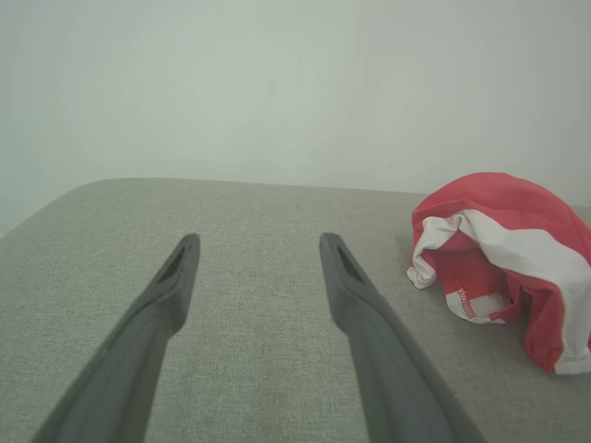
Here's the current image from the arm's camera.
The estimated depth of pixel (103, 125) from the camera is 576 mm.
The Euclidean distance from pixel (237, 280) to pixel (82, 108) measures 554 mm.
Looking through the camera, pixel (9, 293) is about 227 mm away.
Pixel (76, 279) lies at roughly 248 mm from the camera.
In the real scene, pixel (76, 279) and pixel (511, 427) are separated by 355 mm, point to point.
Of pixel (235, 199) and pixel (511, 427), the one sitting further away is pixel (235, 199).
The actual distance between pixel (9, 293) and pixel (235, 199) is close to 268 mm.
